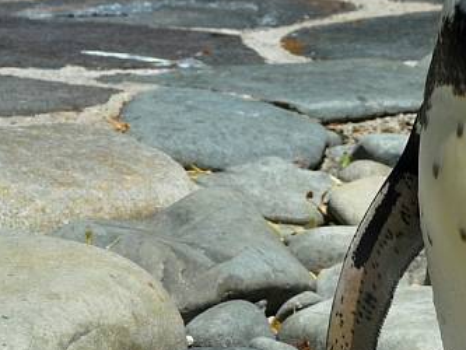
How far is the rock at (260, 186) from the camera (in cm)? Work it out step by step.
Opposite edges: (198, 174), (326, 212)
Actual span ≈ 36.9 cm
Span in pixels = √((326 − 198)² + (212 − 174)²) = 134 px
Focal length ≈ 1640 px
Depth = focal length × actual span ÷ span in pixels = 1640 × 36.9 ÷ 134 = 451.6 cm
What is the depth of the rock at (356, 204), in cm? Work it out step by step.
Opposite edges: (373, 175), (344, 225)
Actual span ≈ 15.9 cm
Span in pixels = √((373 − 344)² + (225 − 175)²) = 58 px
Depth = focal length × actual span ÷ span in pixels = 1640 × 15.9 ÷ 58 = 449.6 cm
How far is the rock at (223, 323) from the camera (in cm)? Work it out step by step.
Opposite edges: (185, 326), (269, 321)
Actual span ≈ 19.2 cm
Span in pixels = √((269 − 185)² + (326 − 321)²) = 84 px
Depth = focal length × actual span ÷ span in pixels = 1640 × 19.2 ÷ 84 = 374.9 cm
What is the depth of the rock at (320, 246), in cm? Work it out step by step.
Opposite edges: (286, 245), (355, 231)
Actual span ≈ 18.1 cm
Span in pixels = √((355 − 286)² + (245 − 231)²) = 70 px
Depth = focal length × actual span ÷ span in pixels = 1640 × 18.1 ÷ 70 = 424.1 cm
